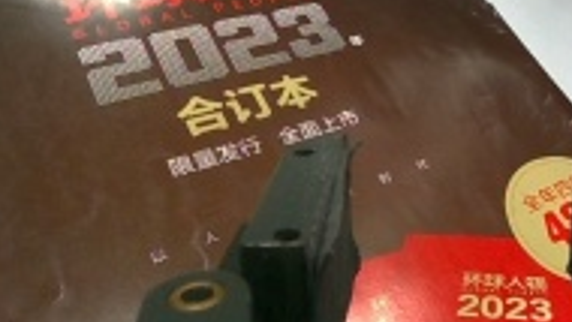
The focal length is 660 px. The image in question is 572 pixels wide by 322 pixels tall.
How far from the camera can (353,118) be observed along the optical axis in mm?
199

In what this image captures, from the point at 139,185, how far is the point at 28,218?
0.026 metres

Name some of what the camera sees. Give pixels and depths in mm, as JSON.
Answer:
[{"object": "dark magazine", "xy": [76, 124], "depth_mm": 188}]

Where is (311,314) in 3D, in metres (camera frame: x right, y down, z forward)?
(0.003, 0.017, 0.075)

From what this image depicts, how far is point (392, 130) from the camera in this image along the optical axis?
0.198 metres

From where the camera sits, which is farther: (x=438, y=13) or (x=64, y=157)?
(x=438, y=13)

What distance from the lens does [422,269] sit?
6.77 inches

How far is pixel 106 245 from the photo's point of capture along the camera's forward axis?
16.9cm

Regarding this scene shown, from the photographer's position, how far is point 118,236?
0.559 ft

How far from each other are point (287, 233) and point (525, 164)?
140 millimetres

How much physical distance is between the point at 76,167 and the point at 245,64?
2.26 inches

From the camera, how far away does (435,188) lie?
0.614 feet

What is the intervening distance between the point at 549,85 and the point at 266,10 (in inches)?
3.97

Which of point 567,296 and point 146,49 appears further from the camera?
point 146,49

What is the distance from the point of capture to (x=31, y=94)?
0.631ft

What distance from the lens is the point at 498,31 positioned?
0.229 metres

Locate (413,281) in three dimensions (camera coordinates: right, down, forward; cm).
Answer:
(3.4, 3.2, 16.9)

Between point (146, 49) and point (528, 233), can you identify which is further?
point (146, 49)
